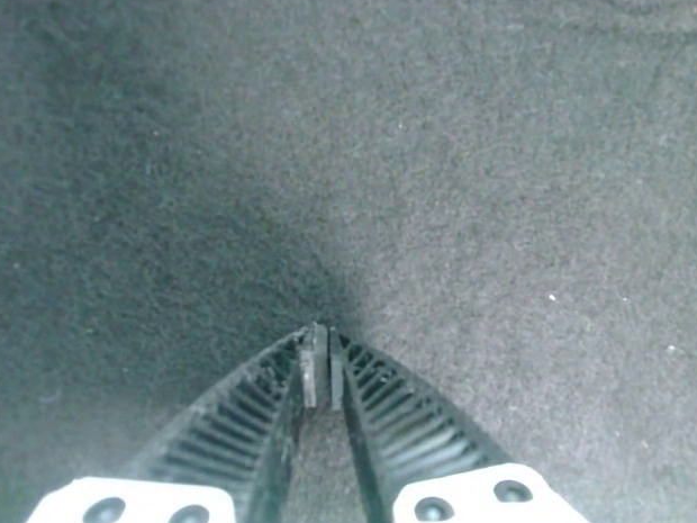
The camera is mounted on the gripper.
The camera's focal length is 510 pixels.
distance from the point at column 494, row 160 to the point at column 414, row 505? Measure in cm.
approx 10.5 cm
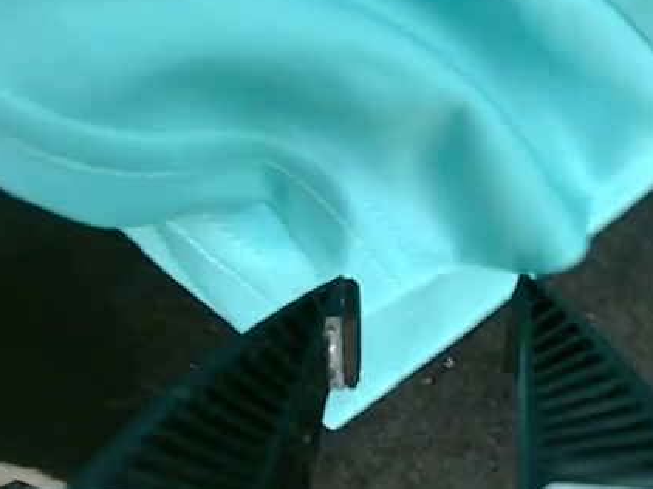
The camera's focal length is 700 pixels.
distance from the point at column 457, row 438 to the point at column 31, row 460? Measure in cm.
approx 9.9 cm
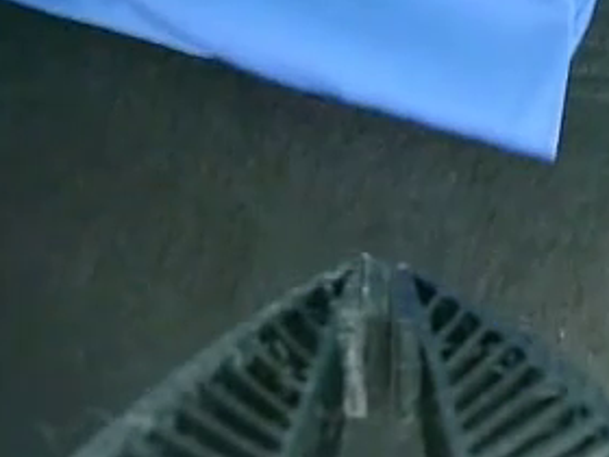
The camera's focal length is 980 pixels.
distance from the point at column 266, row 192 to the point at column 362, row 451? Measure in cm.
approx 8.0 cm
